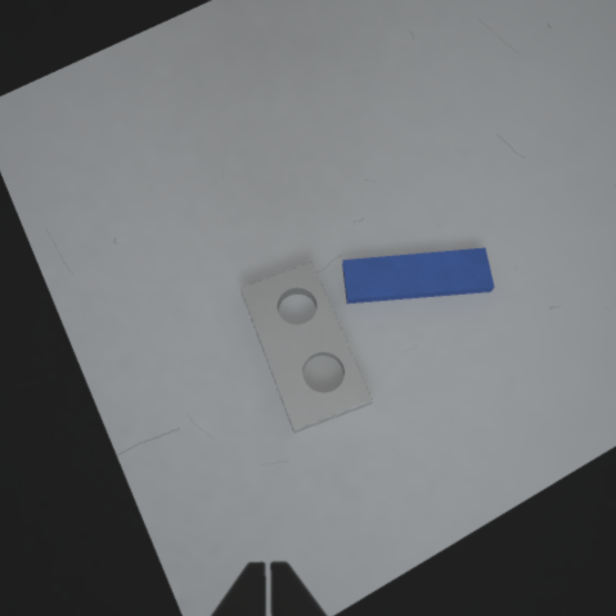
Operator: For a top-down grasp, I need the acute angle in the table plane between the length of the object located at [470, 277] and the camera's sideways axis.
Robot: ~5°.
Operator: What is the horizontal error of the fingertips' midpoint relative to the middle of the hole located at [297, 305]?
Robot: ~10.4 cm.
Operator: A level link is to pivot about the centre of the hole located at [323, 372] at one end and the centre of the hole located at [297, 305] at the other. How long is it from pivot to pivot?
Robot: ~3.5 cm.
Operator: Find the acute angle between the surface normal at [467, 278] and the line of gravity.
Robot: ~0°.
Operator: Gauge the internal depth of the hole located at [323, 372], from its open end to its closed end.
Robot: ~0.6 cm.
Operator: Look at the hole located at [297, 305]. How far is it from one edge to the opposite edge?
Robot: ~1.9 cm.
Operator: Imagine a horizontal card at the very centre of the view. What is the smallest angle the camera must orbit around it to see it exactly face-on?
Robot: ~21°.
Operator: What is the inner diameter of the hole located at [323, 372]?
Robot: ~1.9 cm.
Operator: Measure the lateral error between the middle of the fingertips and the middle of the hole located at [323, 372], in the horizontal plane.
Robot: ~7.3 cm.
